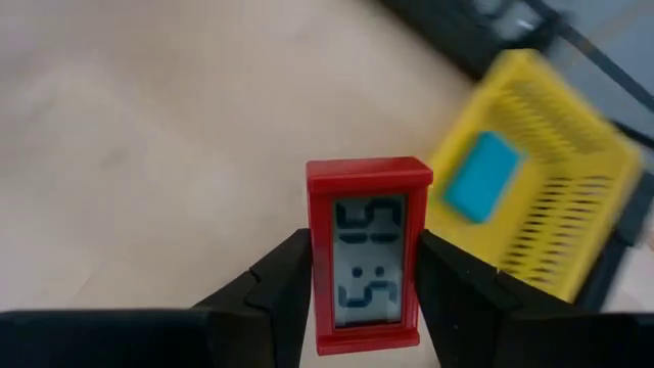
Query: Do you know how wide the light-blue block is, in centimeters?
Result: 3.7
